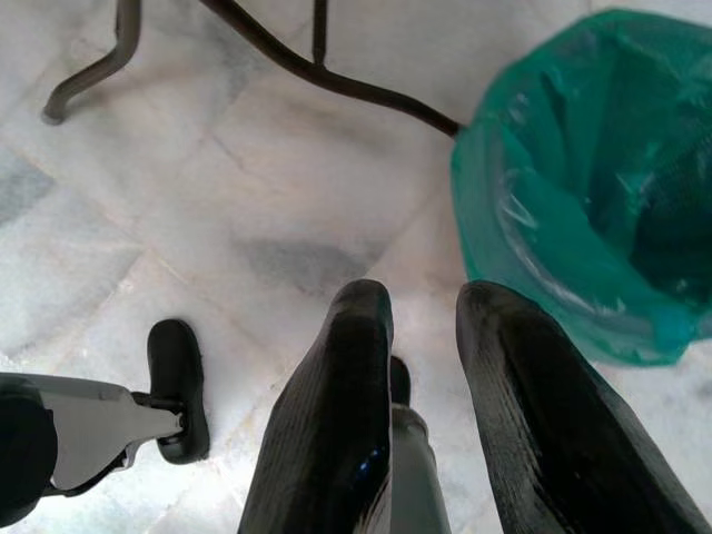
**Length of the straight line joining the point at (x=237, y=374) and the point at (x=131, y=95)?
[A] 31.8 in
[B] 17.5 in
[C] 9.6 in**
[B]

**distance from camera to the point at (x=259, y=402)?
[A] 24.2 in
[B] 14.7 in
[C] 39.8 in**
[A]

**What distance is the point at (x=272, y=183) from the camera at?
[A] 15.6 in
[B] 9.6 in
[C] 25.4 in**
[C]

**Checking: how far is the point at (x=131, y=95) from my camera right now?
[A] 26.3 in
[B] 54.1 in
[C] 12.8 in
[D] 6.2 in**
[A]

**Please report the distance between the lens and the point at (x=546, y=58).
[A] 14.6 in
[B] 5.6 in
[C] 9.0 in
[D] 23.7 in**
[A]

**What's the range from the camera to the point at (x=17, y=396)?
[A] 12.1 in
[B] 26.2 in
[C] 56.5 in**
[A]

**Say the depth of the point at (x=39, y=464).
[A] 1.8 in
[B] 3.5 in
[C] 12.4 in
[D] 6.6 in**
[C]

